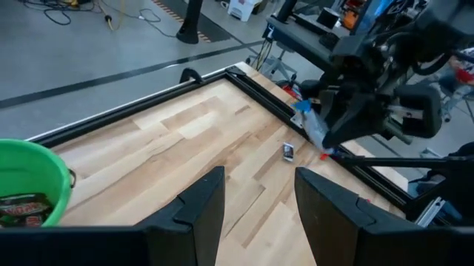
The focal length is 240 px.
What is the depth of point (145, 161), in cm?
51.5
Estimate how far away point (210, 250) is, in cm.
7.5
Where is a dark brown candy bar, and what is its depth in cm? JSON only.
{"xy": [22, 204], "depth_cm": 33.9}
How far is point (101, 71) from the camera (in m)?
1.924
